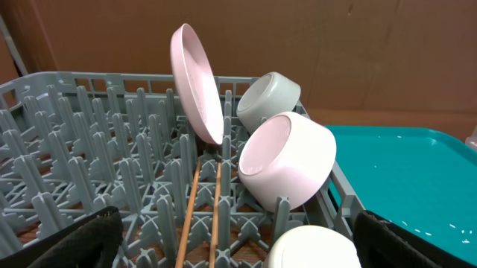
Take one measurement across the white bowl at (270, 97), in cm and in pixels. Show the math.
Real size: about 10.5 cm
Edge pixels: (237, 115), (294, 83)
Size in the image = sqrt((294 - 237)^2 + (115 - 83)^2) = 65 px
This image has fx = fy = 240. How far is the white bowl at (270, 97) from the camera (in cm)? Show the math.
Depth = focal length * real size / size in the image = 240 * 10.5 / 65 = 38.8 cm
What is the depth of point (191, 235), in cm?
25.2
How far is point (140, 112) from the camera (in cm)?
46.4
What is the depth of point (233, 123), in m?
0.44
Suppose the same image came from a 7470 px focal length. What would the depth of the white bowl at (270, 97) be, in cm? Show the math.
Depth = focal length * real size / size in the image = 7470 * 10.5 / 65 = 1206.7 cm
